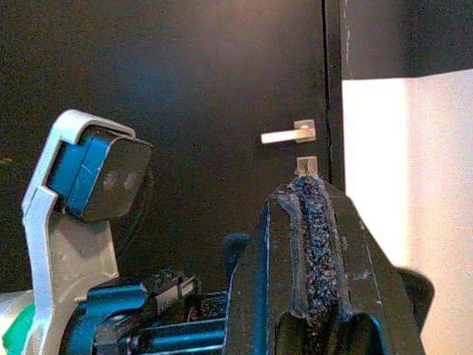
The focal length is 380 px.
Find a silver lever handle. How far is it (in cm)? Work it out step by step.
Pixel: (303, 133)
Endpoints: (260, 137), (314, 129)
Size in the image = √((314 - 260)² + (137 - 129)²) = 55 px
Real size ≈ 13.0 cm
Distance from the camera = focal length · real size / size in the image = 380 · 13.0 / 55 = 89.8 cm
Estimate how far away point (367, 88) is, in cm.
92.1
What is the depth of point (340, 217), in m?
0.087
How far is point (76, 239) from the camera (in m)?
0.155
